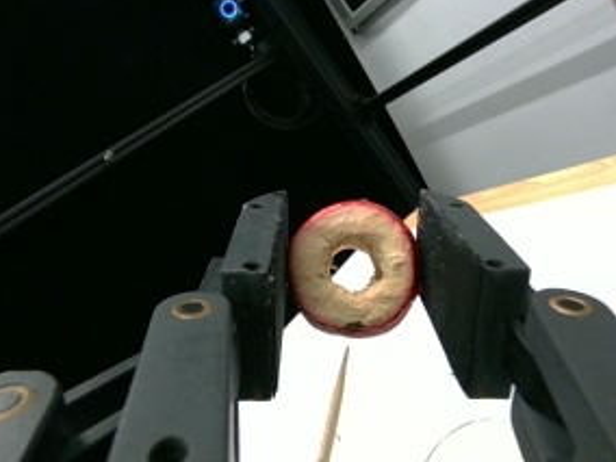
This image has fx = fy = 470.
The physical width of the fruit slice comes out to 2.3 cm.
